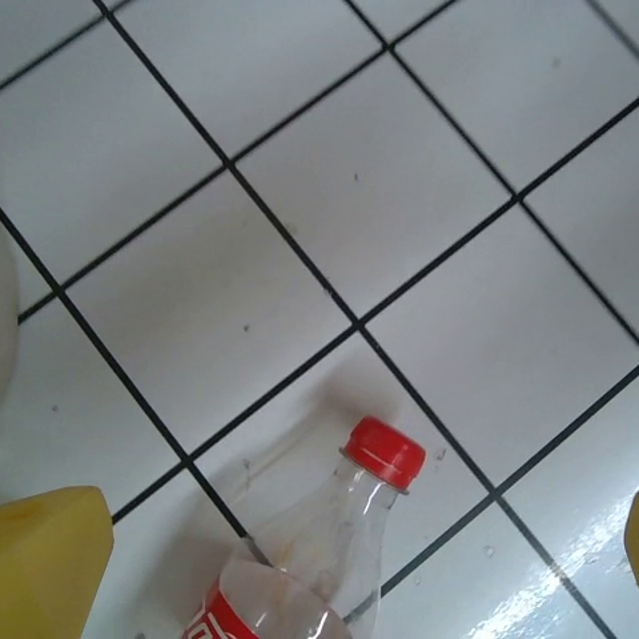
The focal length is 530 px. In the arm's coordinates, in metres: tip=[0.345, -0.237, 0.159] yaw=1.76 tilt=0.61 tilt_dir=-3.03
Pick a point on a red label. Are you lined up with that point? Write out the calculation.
Red label: pixel (213, 606)
Spot straight below the gripper: (351, 454)
Offset right in the picture ≈ -0.048 m
Offset up in the picture ≈ -0.050 m
Picture right, in the arm's axes = (cos(yaw), sin(yaw)) = (cos(1.76), sin(1.76)) = (-0.188, 0.982)
Picture up, in the arm's axes = (-sin(yaw), cos(yaw)) = (-0.982, -0.188)
Move = offset right * picture right + offset up * picture up = -0.048 * (-0.188, 0.982) + (-0.050) * (-0.982, -0.188) = (0.058, -0.038) m
Goal = tip + move = (0.345, -0.237) + (0.058, -0.038) = (0.403, -0.275) m
Length of the move = sqrt(0.058^2 + (-0.038)^2) = 0.069 m
Lined up (within 0.02 m)? 0.069 >= 0.02, so no
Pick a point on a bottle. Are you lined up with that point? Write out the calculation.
Bottle: pixel (302, 579)
Spot straight below the gripper: (351, 454)
Offset right in the picture ≈ -0.020 m
Offset up in the picture ≈ -0.058 m
Picture right, in the arm's axes = (cos(yaw), sin(yaw)) = (cos(1.76), sin(1.76)) = (-0.188, 0.982)
Picture up, in the arm's axes = (-sin(yaw), cos(yaw)) = (-0.982, -0.188)
Move = offset right * picture right + offset up * picture up = -0.020 * (-0.188, 0.982) + (-0.058) * (-0.982, -0.188) = (0.061, -0.009) m
Goal = tip + move = (0.345, -0.237) + (0.061, -0.009) = (0.406, -0.246) m
Length of the move = sqrt(0.061^2 + (-0.009)^2) = 0.062 m
Lined up (within 0.02 m)? 0.062 >= 0.02, so no
